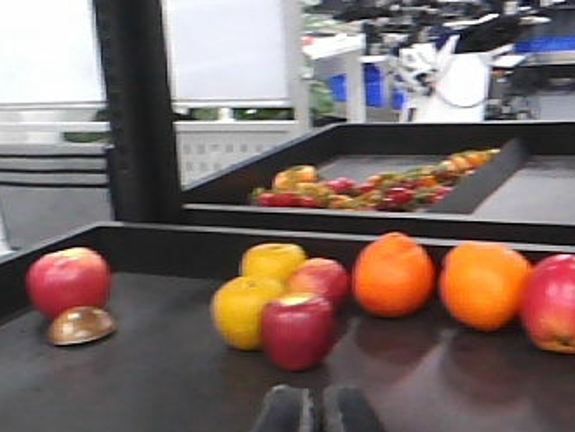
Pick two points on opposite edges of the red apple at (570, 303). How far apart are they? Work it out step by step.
Actual size ≈ 8.7 cm
Edges: (570, 255), (570, 352)
Apparent size = 352 − 255 = 97 px
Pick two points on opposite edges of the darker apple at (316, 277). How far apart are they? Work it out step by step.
Actual size ≈ 6.0 cm
Edges: (294, 270), (349, 288)
Apparent size = √((349 − 294)² + (288 − 270)²) = 58 px
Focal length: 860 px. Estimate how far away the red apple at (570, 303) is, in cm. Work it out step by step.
Distance = focal length × actual size ÷ apparent size = 860 × 8.7 ÷ 97 = 77.1 cm
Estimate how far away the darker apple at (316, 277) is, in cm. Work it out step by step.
Distance = focal length × actual size ÷ apparent size = 860 × 6.0 ÷ 58 = 89.0 cm
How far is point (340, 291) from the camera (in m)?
0.885
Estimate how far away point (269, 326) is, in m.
0.795
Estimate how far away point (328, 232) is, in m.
1.041
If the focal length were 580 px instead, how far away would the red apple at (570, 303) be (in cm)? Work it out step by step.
Distance = focal length × actual size ÷ apparent size = 580 × 8.7 ÷ 97 = 52.0 cm
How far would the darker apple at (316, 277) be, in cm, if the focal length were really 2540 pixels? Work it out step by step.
Distance = focal length × actual size ÷ apparent size = 2540 × 6.0 ÷ 58 = 262.8 cm
